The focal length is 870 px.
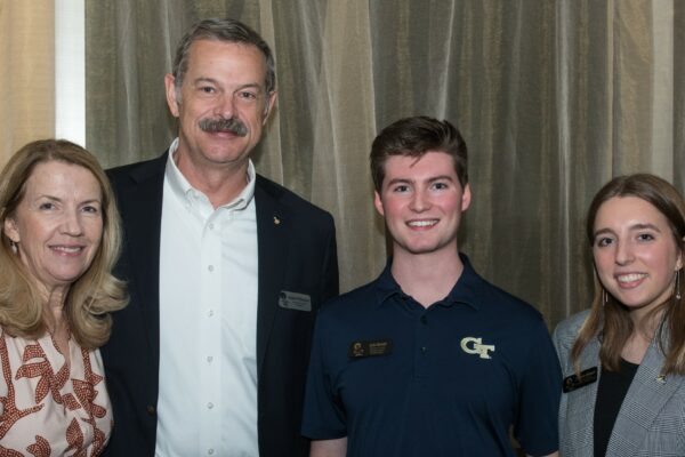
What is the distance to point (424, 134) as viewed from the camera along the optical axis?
7.73ft

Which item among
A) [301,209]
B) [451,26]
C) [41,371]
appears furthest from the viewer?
[451,26]

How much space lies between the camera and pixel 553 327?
3.32 metres

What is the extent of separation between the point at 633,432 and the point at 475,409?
0.41 meters

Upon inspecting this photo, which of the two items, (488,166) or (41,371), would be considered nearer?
(41,371)

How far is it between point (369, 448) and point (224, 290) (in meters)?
0.63

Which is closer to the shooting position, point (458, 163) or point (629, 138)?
point (458, 163)

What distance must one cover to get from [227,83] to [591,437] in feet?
4.58

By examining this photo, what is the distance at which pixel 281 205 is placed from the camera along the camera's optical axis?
2684 millimetres

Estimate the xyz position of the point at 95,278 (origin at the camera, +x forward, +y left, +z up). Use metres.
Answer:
(2.37, 0.67, -0.13)

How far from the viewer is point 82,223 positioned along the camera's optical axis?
2279 mm

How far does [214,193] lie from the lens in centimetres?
256

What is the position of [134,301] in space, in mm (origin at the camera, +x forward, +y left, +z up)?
(2398, 572, -199)

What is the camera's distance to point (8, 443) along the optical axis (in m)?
2.03

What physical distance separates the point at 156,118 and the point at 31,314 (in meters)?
1.01

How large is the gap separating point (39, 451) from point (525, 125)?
2.07 meters

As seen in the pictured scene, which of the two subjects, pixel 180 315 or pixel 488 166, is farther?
pixel 488 166

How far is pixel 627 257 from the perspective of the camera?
7.53 ft

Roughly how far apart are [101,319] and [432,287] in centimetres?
90

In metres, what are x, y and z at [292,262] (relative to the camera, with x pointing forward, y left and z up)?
(2.61, 0.15, -0.10)

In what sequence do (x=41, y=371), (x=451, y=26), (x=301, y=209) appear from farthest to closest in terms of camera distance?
(x=451, y=26)
(x=301, y=209)
(x=41, y=371)

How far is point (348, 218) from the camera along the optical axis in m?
3.10

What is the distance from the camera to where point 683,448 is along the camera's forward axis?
7.03ft
